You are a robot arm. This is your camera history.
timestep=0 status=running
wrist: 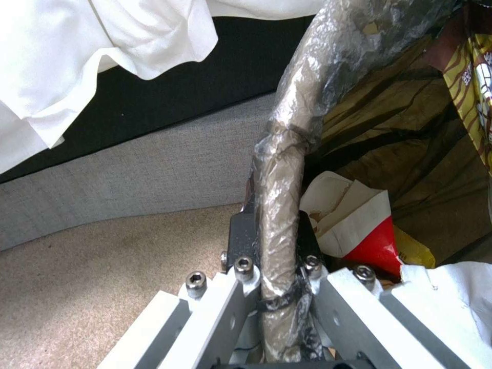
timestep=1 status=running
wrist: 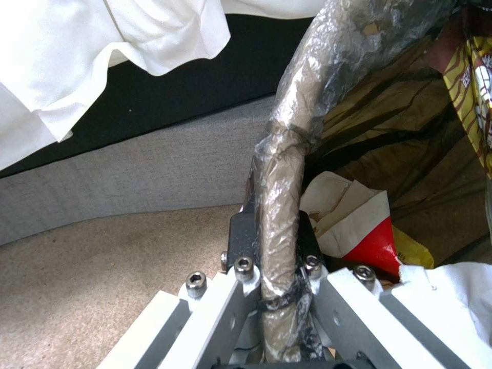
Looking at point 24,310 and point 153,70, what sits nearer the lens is point 153,70.
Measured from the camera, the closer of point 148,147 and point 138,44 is point 138,44.
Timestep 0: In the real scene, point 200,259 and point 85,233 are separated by 11.3 in, point to point.
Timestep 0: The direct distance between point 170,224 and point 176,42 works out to 13.0 in.
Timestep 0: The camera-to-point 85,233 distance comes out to 22.4 in.
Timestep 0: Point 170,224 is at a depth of 21.9 in.
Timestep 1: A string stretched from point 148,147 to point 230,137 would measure 6.2 in.
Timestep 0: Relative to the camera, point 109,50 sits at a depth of 12.0 in.
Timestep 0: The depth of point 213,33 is 11.2 in.
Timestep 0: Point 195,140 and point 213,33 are 8.1 in apart.
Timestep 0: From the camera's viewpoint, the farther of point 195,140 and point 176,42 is point 195,140.
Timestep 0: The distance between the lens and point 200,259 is 19.8 in.
